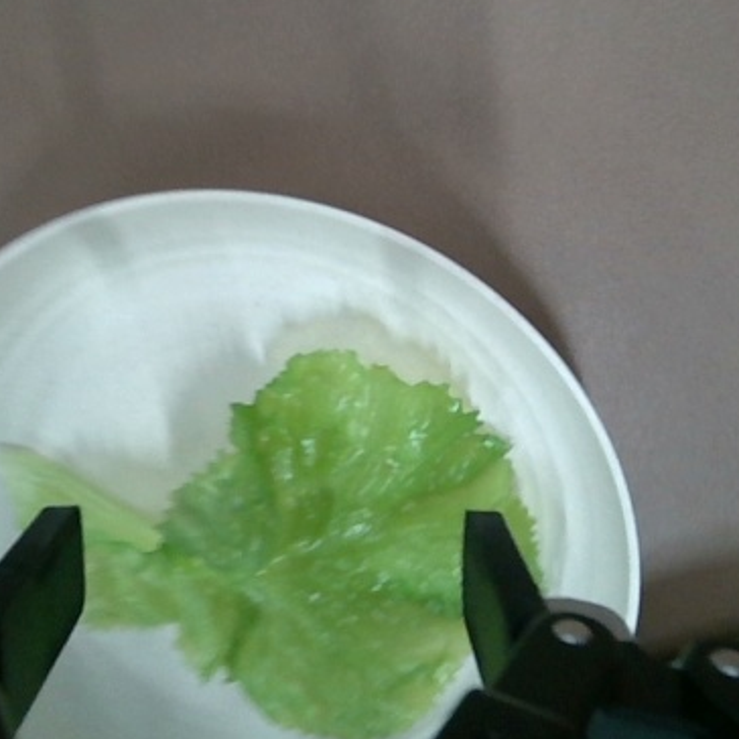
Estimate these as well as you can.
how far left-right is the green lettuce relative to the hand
0.4 cm right

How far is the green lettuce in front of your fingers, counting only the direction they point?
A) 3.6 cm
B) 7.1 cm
B) 7.1 cm

